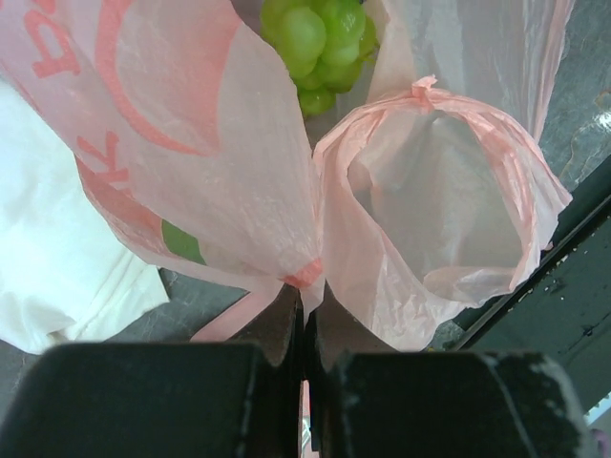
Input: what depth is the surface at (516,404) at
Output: 3.0 cm
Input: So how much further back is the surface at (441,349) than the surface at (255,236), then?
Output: 22.5 cm
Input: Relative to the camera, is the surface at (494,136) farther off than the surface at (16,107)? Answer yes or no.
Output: no
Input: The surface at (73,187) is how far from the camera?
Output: 27.3 cm
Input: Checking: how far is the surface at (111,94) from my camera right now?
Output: 10.1 cm
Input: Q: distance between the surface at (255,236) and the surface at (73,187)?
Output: 23.0 cm
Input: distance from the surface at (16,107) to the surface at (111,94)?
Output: 21.9 cm
